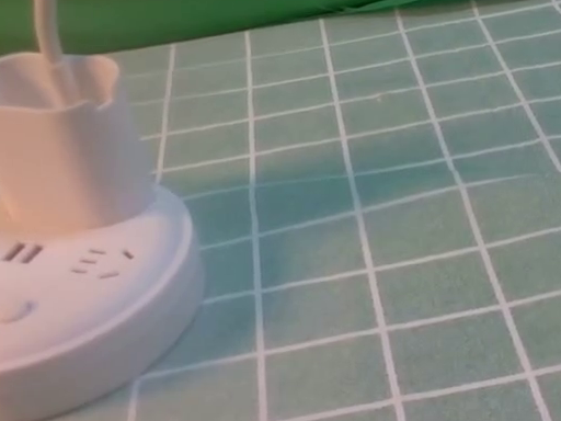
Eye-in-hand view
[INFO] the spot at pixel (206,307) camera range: 41 centimeters.
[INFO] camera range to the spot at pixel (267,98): 54 centimeters.
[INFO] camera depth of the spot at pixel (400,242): 41 centimeters.
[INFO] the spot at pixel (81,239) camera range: 41 centimeters.
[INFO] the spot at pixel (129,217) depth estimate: 42 centimeters.
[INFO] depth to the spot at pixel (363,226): 43 centimeters.
